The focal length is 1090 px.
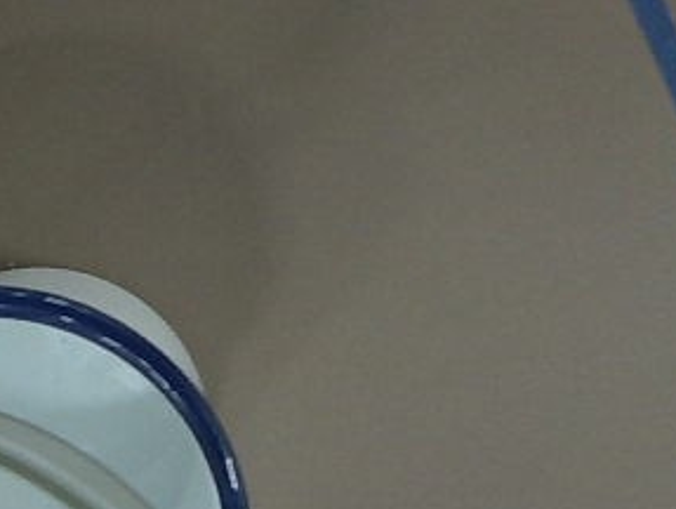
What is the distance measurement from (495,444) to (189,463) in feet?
0.456

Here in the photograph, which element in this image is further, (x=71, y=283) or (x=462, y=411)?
(x=462, y=411)

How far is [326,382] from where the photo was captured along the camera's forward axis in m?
0.334

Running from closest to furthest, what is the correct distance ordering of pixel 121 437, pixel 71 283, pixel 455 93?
1. pixel 121 437
2. pixel 71 283
3. pixel 455 93

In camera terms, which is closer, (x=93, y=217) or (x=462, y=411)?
(x=93, y=217)

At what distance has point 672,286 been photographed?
0.346 m

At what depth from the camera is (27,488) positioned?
0.203 metres

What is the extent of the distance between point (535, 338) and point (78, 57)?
0.526 feet

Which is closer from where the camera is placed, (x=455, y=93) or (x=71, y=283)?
(x=71, y=283)

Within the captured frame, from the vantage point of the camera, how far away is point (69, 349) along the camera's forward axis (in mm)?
222

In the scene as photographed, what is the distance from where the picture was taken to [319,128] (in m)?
0.327

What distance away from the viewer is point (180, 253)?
324mm

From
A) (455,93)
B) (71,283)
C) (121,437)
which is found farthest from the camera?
(455,93)

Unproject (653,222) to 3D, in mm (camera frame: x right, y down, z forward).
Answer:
(93, -10, 344)

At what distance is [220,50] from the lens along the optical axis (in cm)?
32.1

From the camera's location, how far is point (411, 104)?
33.1 cm

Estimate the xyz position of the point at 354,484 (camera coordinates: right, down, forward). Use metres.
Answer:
(0.004, 0.069, 0.338)

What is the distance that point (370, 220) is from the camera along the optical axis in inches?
13.06

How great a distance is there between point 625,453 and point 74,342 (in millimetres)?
192

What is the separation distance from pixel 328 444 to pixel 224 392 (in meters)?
0.035

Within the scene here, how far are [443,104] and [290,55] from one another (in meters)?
0.048

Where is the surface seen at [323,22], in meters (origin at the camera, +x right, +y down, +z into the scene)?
(-0.004, -0.069, 0.325)
